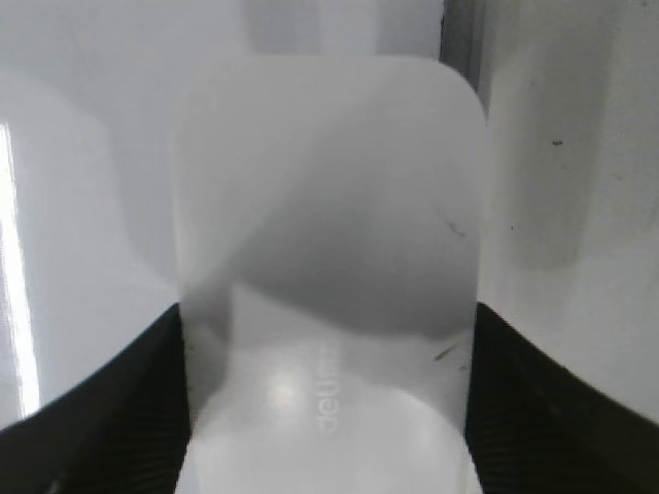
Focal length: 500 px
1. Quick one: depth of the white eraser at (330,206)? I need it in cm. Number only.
10
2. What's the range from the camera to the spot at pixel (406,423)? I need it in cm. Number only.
11
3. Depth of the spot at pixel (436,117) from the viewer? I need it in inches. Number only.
4
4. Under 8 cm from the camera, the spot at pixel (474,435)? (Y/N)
N
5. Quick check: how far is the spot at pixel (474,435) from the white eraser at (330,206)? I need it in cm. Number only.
6
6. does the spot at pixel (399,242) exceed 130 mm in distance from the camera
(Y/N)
N
